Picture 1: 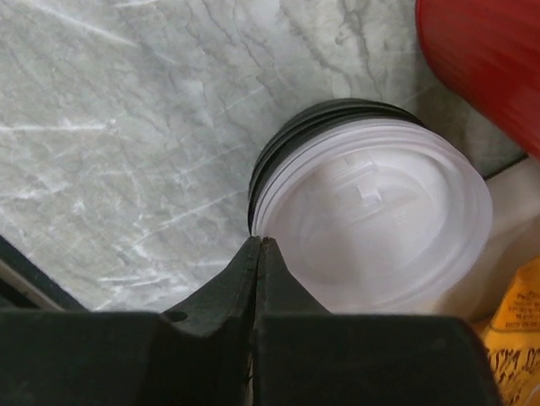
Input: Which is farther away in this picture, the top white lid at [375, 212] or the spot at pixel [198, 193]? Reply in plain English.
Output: Farther: the spot at pixel [198, 193]
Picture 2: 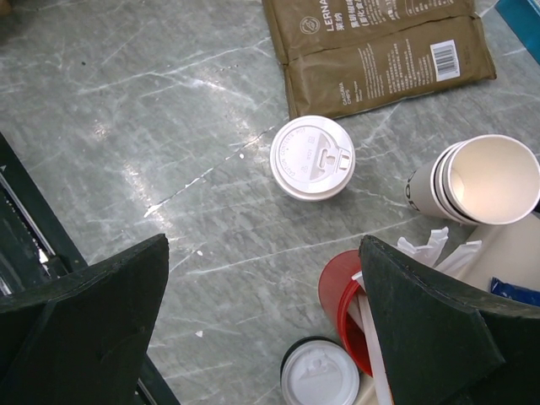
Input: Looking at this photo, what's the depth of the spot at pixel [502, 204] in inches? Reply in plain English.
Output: It's about 13.2 inches away.
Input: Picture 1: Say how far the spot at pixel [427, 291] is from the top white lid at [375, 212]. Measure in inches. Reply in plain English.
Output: 2.0 inches
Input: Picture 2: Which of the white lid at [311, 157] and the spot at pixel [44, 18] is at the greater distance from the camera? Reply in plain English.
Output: The spot at pixel [44, 18] is farther.
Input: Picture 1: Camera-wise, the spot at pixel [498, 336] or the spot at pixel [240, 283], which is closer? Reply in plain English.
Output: The spot at pixel [240, 283] is in front.
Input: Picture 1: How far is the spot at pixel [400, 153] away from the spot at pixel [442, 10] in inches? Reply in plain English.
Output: I'd say 2.0 inches.
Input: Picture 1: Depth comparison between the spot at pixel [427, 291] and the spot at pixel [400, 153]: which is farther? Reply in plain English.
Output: Probably the spot at pixel [427, 291].
